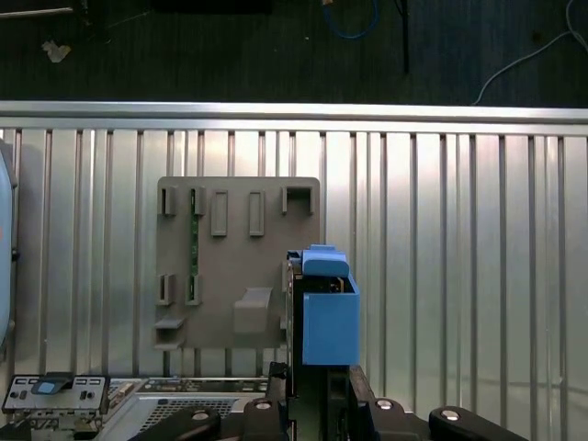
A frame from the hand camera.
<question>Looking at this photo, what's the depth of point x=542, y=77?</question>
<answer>131.3 centimeters</answer>
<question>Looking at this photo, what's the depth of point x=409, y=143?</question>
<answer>47.6 centimeters</answer>
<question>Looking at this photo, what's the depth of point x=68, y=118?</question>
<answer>46.7 centimeters</answer>
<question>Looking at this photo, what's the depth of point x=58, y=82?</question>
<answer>128.4 centimeters</answer>
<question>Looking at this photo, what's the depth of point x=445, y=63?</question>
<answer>130.8 centimeters</answer>
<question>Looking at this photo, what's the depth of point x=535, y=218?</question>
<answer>47.6 centimeters</answer>
